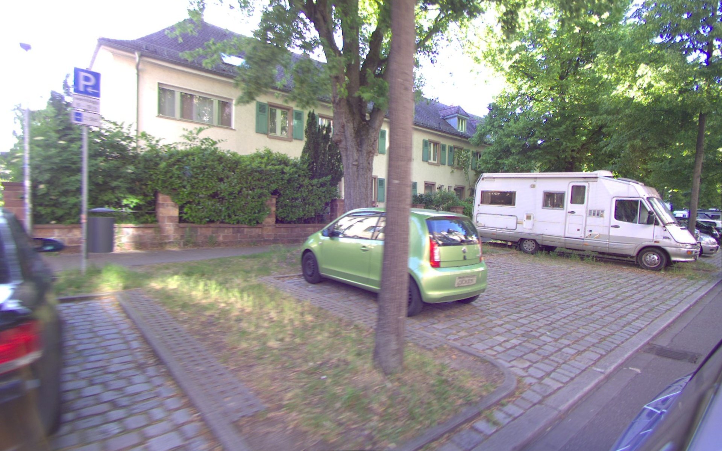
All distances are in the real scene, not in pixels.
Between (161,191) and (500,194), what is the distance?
41.9 feet

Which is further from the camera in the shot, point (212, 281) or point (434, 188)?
point (434, 188)

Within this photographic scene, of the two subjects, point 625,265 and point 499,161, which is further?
point 499,161

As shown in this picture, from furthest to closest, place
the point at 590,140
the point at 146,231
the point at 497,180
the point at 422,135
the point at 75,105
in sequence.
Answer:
1. the point at 590,140
2. the point at 497,180
3. the point at 146,231
4. the point at 75,105
5. the point at 422,135

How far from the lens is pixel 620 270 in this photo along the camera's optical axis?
10.2 metres

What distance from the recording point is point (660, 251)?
1101 cm

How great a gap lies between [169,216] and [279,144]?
7702mm

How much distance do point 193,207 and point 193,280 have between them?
576 cm

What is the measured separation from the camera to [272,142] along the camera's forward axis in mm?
17224

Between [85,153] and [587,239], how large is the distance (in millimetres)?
14825

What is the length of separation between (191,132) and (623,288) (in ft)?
41.4

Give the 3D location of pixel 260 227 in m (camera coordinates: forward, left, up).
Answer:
(12.57, 3.23, -0.19)

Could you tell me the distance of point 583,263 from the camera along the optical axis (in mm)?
11209

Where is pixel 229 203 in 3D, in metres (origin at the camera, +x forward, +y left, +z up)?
(11.83, 4.02, 0.55)

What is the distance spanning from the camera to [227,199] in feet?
38.6

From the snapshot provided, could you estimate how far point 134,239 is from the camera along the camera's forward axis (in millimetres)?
10176

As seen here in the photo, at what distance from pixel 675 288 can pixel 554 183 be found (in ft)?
18.1

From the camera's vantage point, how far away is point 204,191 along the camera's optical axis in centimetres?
1124

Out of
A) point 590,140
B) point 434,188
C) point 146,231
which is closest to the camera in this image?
point 146,231

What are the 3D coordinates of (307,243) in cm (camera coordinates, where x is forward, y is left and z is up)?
(710, 92, -40)

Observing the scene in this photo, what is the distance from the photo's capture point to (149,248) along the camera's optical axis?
33.7 ft

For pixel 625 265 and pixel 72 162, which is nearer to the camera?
pixel 72 162

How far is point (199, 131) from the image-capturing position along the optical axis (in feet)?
40.1
